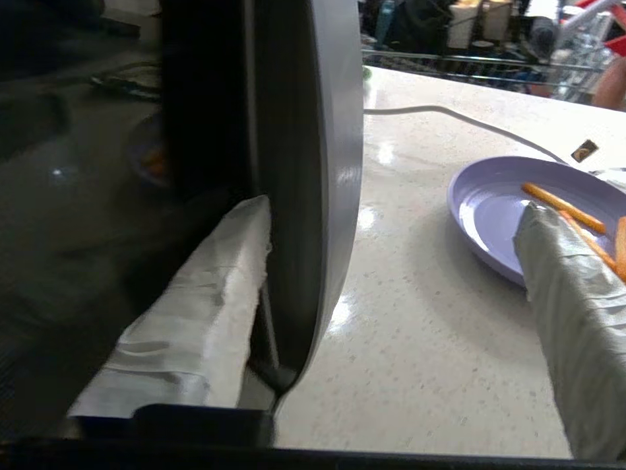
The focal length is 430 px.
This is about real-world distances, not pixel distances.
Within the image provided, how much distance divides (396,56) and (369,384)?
3.018ft

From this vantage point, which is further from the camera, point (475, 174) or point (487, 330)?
point (475, 174)

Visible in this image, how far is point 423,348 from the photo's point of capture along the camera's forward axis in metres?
0.29

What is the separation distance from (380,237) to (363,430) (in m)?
0.18

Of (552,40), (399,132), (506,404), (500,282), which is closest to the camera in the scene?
(506,404)

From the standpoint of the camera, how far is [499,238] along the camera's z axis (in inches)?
14.98

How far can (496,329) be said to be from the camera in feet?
1.00

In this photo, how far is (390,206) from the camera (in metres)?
0.41

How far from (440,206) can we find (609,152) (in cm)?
28.1

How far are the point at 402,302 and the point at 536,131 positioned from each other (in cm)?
36.4

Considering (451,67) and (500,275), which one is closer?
(500,275)

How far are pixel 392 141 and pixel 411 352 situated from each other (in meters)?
0.29

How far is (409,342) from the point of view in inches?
11.74

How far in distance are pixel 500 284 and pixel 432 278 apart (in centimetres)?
5.8

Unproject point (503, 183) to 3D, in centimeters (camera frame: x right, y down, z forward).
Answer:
(20.5, -5.5, 44.0)

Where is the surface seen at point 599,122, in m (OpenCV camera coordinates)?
(0.413, -0.163, 0.575)

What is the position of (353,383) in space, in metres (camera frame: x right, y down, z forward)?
(0.026, 0.096, 0.273)

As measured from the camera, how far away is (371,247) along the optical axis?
14.62 inches

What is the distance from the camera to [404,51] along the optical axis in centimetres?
101.0

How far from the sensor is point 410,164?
471 millimetres

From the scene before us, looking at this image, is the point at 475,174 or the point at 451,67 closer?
the point at 475,174

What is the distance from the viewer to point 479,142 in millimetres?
513

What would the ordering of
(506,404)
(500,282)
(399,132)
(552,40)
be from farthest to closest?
(552,40)
(399,132)
(500,282)
(506,404)
